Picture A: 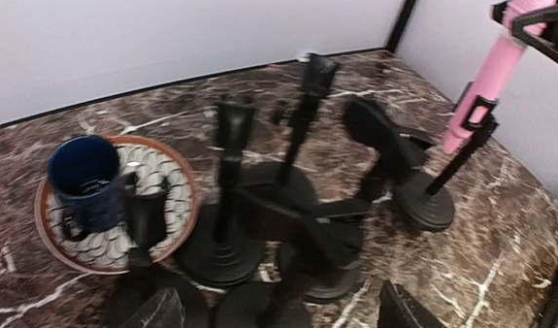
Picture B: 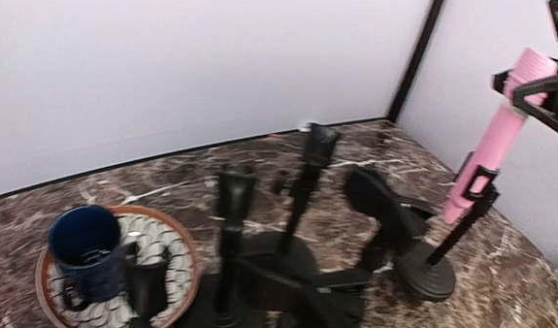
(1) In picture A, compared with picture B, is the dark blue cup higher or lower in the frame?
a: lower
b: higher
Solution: b
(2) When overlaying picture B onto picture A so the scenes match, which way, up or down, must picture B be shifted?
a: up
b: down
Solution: a
